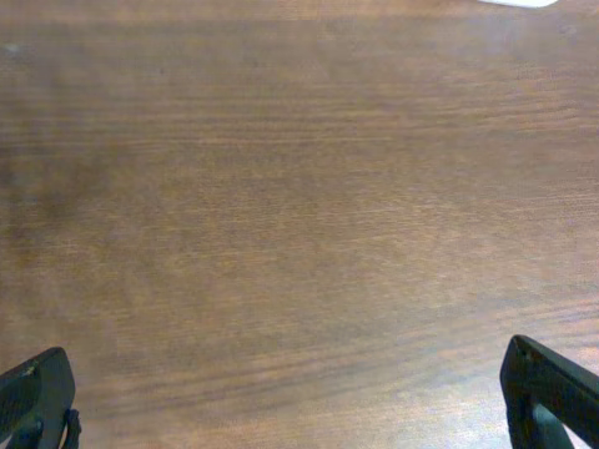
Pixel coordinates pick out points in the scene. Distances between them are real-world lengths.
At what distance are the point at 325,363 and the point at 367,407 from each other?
0.036 m

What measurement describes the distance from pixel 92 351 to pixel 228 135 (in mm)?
161

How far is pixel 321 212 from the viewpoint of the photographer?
10.77 inches

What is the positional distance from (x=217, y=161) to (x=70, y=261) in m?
0.112

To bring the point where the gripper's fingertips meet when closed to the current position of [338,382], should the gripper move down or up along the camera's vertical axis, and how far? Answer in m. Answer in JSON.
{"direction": "down", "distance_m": 0.063}

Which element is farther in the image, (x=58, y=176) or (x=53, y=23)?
(x=53, y=23)

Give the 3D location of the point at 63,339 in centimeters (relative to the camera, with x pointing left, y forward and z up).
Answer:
(13.9, 23.0, -6.8)

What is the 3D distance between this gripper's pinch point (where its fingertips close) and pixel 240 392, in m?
0.161

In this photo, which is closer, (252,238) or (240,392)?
(240,392)

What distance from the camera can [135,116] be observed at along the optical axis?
10.66 inches

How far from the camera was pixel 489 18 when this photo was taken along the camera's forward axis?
33.8cm

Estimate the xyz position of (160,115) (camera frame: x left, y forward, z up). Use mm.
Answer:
(96, 274, 75)

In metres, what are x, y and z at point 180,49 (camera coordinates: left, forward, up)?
(0.087, 0.289, 0.127)

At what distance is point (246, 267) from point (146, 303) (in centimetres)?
6.5

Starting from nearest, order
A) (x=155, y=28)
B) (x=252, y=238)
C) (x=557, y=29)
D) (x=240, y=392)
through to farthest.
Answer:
(x=240, y=392) → (x=252, y=238) → (x=155, y=28) → (x=557, y=29)

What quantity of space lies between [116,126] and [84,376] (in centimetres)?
15.9

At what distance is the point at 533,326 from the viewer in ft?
0.908

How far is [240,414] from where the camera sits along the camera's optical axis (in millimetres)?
236

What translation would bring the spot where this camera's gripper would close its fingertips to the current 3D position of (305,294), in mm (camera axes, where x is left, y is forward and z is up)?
(-9, 163, -11)

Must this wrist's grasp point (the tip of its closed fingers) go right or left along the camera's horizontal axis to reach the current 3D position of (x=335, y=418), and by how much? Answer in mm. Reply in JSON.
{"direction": "right", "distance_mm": 27}

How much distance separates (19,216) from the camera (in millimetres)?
243

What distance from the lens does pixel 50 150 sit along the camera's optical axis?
0.841ft

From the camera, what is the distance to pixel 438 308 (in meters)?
0.270

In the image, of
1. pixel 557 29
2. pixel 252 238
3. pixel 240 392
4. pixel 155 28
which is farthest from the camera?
pixel 557 29

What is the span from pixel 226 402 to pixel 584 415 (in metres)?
0.206

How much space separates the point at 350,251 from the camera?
10.64 inches
